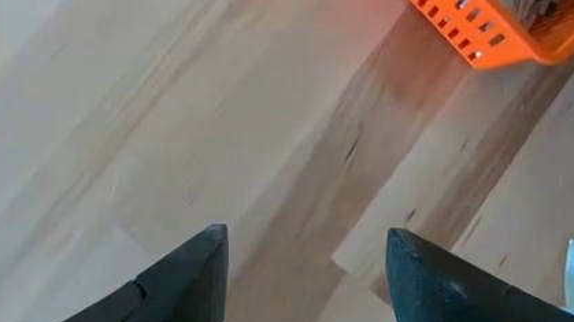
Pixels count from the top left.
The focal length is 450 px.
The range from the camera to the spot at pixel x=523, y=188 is 22.2 cm.
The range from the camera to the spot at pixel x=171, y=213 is 20.7 cm.
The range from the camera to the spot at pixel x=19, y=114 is 20.7 cm.
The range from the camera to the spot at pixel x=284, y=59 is 22.1 cm.
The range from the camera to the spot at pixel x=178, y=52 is 21.7 cm.
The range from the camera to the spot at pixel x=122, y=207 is 20.5 cm.
